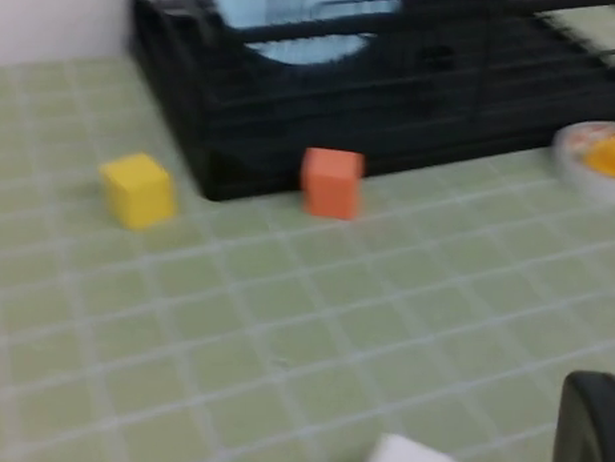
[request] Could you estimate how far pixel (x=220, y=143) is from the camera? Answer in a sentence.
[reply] The distance between the lens and pixel (x=220, y=143) is 60.6cm.
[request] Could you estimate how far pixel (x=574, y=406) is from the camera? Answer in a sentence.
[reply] The distance between the lens and pixel (x=574, y=406) is 10.5cm.
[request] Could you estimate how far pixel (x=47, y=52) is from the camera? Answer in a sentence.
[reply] The distance between the lens and pixel (x=47, y=52) is 79.8cm.
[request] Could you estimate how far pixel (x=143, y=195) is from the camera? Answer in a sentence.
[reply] The distance between the lens and pixel (x=143, y=195) is 56.5cm.
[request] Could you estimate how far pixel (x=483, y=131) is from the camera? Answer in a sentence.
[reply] The distance between the lens and pixel (x=483, y=131) is 64.8cm.
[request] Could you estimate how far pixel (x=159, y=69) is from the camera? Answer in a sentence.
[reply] The distance between the lens and pixel (x=159, y=69) is 72.2cm.
